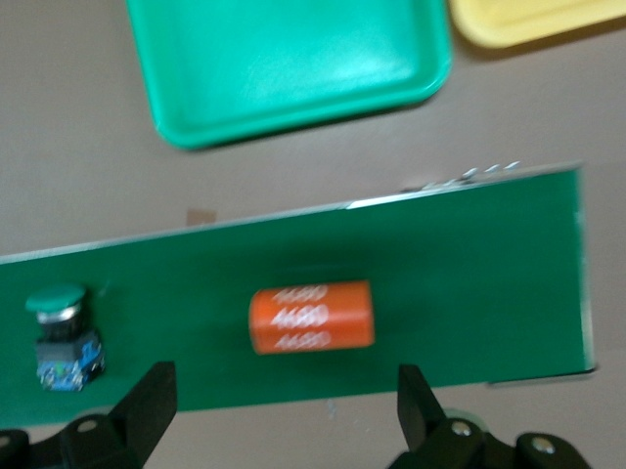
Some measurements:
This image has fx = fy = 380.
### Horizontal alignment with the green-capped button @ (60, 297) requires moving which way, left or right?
Easy: left.

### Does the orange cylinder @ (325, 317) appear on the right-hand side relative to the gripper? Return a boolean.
True

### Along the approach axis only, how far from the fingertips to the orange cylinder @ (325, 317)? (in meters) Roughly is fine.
0.09m from the fingertips.

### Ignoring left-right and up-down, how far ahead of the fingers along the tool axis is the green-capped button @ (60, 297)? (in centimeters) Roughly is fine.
Close to 14cm.

